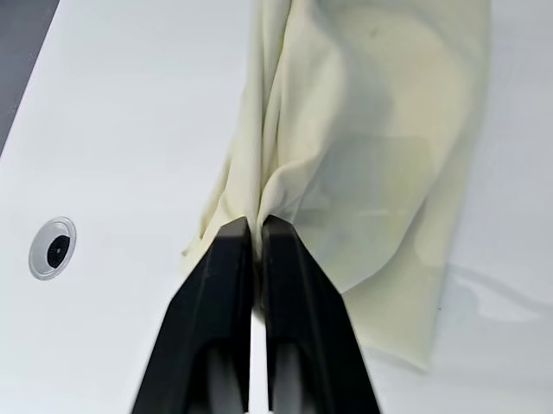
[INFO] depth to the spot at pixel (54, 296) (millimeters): 244
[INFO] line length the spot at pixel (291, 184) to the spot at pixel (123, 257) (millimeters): 204
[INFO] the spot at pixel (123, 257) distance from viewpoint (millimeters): 233
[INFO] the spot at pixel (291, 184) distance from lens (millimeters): 93
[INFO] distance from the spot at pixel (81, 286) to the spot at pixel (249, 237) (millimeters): 238
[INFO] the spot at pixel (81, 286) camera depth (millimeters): 238
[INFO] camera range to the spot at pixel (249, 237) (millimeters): 80
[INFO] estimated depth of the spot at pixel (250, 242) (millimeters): 79
